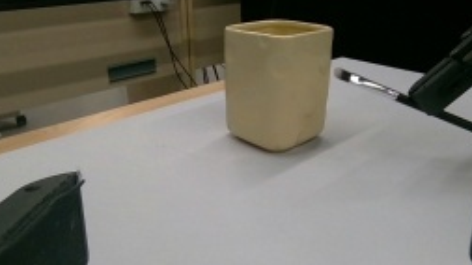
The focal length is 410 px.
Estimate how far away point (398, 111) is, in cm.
49.3
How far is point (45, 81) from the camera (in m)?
1.42
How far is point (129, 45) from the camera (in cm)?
156.9
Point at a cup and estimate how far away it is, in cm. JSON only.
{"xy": [278, 49], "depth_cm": 34.3}
